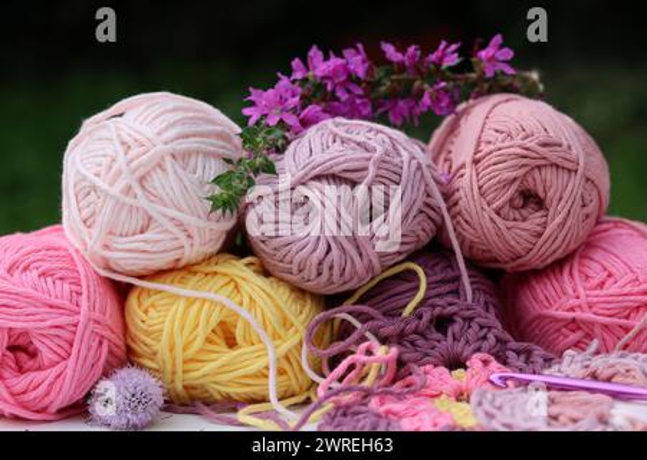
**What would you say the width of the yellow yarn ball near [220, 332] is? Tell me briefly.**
To fit around the yellow yarn ball near [220, 332], the fingers should spread 3.3 in.

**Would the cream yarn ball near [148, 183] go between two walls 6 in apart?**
Yes

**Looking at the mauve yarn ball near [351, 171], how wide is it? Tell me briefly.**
The width of the mauve yarn ball near [351, 171] is 3.2 in.

